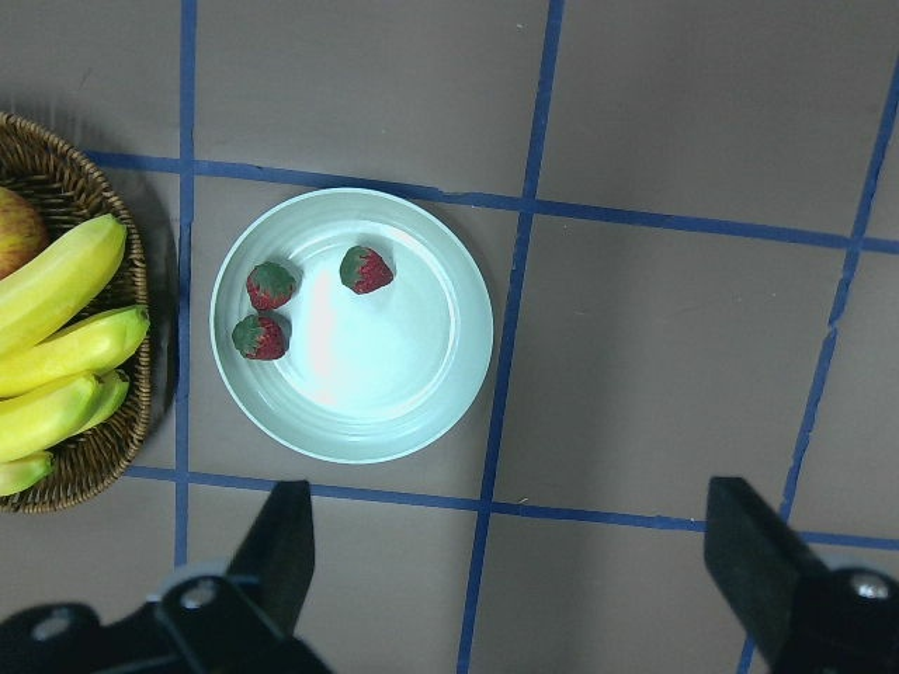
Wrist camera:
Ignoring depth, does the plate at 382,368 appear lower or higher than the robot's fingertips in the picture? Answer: higher
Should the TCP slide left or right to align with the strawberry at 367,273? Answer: left
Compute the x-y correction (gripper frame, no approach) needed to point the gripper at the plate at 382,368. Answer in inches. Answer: 3.0 left and 2.1 down
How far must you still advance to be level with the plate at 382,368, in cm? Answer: 32.0
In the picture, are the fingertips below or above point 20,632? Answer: above
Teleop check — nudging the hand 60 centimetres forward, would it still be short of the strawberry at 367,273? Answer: no
